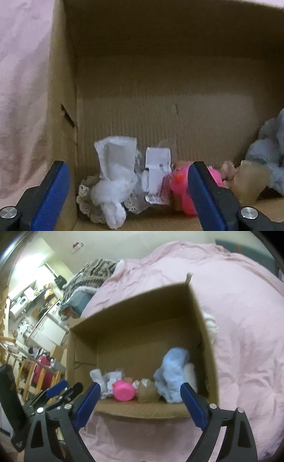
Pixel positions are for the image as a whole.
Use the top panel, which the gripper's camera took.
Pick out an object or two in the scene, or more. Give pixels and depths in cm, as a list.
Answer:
- cardboard box (193, 23): 21.2 cm

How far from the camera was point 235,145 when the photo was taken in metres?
0.252

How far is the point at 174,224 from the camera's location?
0.598ft

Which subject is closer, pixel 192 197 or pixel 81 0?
pixel 192 197

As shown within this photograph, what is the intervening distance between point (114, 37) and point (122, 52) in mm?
32

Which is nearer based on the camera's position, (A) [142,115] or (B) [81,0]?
(B) [81,0]

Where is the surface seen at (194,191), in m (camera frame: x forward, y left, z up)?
(0.107, -0.025, -0.036)

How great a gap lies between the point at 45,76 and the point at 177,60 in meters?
0.169

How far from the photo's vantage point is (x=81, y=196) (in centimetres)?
20.2

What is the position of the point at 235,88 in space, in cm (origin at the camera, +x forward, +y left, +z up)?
(27.4, -11.3, 3.2)

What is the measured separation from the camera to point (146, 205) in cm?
20.5

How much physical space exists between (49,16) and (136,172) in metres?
0.321

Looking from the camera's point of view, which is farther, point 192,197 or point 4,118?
point 4,118

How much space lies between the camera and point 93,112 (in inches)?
9.63

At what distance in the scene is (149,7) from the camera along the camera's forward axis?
0.186 metres

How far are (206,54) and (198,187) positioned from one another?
0.685 feet

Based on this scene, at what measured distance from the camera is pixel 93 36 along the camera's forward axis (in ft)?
0.719

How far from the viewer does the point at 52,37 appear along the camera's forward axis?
0.488 feet
